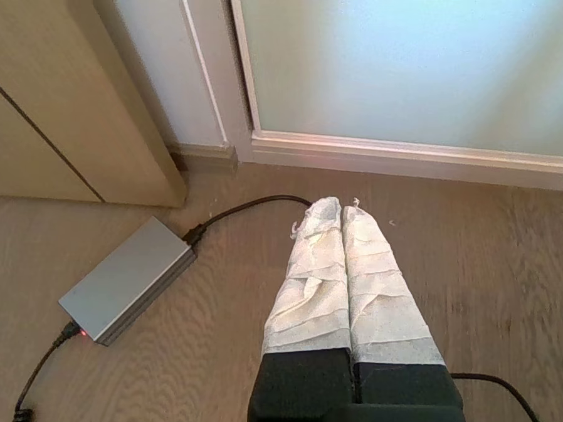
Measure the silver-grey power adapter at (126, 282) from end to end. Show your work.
Real size ≈ 21.7 cm
Endpoints: (80, 325), (177, 236)
Size in pixels = √((177 − 80)² + (325 − 236)²) = 132 px
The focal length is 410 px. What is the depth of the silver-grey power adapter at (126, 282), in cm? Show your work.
Distance from the camera = focal length × real size / size in pixels = 410 × 21.7 / 132 = 67.4 cm
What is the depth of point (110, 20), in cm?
54.1
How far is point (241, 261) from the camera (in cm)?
77.5
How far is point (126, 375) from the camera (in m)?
0.688
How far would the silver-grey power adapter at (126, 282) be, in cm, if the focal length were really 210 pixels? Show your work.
Distance from the camera = focal length × real size / size in pixels = 210 × 21.7 / 132 = 34.5 cm
